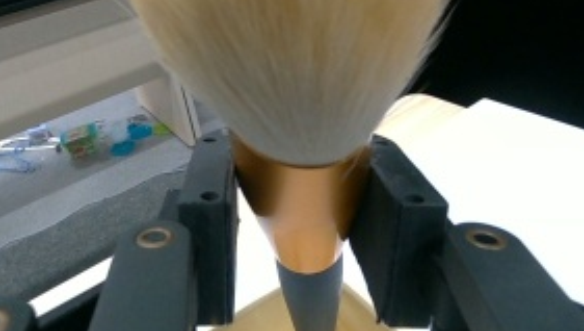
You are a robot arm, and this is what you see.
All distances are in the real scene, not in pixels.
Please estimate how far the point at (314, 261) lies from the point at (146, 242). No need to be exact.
0.04 m
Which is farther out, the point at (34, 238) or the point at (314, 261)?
The point at (34, 238)
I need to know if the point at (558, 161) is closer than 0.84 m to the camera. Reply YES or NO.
YES
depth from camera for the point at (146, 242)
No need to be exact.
0.07 m
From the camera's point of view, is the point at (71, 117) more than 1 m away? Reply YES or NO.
YES
